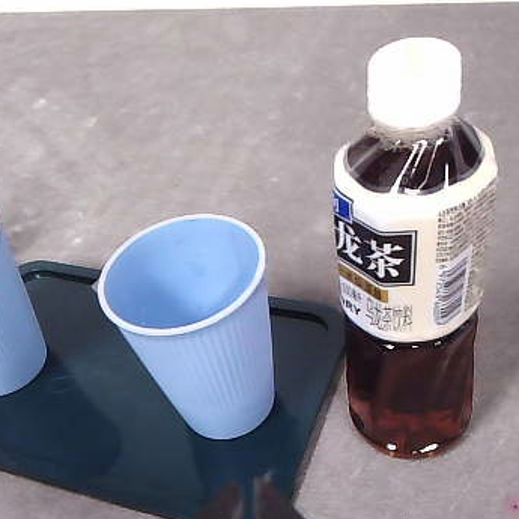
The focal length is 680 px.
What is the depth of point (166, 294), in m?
0.37
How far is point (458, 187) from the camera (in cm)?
23.7
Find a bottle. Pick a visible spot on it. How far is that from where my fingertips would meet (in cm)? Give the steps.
Where the fingertips would meet: at (249, 503), depth ≈ 12.3 cm
Bottle: at (414, 196), depth ≈ 23.8 cm
Forward = object depth − fingertip depth = 23.8 − 12.3 = 11.5 cm
Right of the fingertips ≈ 5.9 cm
Down from the fingertips ≈ -8.0 cm
Total distance = √(forward² + right² + down²) = √(11.5² + 5.9² + (-8.0)²) = 15.2 cm
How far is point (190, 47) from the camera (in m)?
0.70
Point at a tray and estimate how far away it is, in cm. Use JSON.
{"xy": [89, 429], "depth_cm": 40.8}
